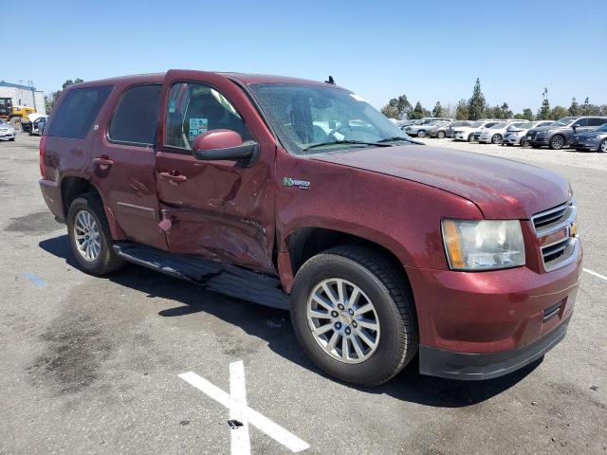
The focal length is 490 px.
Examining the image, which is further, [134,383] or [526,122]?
[526,122]

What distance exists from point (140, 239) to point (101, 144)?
39.1 inches

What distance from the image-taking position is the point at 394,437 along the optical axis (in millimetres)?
2604

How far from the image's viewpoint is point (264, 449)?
2504mm

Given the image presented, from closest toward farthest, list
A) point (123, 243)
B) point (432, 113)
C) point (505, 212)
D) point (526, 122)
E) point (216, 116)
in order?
1. point (505, 212)
2. point (216, 116)
3. point (123, 243)
4. point (526, 122)
5. point (432, 113)

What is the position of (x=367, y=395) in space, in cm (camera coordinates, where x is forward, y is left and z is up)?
(299, -39, -103)

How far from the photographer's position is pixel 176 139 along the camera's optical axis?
3922 mm

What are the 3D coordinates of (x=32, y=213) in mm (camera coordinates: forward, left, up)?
(8555, 4734, 240)

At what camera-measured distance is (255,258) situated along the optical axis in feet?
11.7

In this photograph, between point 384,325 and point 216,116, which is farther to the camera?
point 216,116

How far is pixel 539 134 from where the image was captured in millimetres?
26234

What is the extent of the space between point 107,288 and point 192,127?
6.56 ft

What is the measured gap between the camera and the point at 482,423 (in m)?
2.74

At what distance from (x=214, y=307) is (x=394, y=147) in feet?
6.80

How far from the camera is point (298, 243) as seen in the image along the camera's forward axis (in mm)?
3291

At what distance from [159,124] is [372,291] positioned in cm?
235

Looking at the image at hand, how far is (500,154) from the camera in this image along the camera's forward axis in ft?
69.7

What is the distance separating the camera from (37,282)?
501cm

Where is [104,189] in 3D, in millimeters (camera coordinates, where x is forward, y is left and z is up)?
(4617, 1875, 362)

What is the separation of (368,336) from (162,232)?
6.86 feet

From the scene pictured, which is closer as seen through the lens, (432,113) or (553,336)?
(553,336)

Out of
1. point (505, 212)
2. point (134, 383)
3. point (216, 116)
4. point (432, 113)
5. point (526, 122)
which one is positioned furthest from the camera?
point (432, 113)

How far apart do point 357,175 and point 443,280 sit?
78 cm
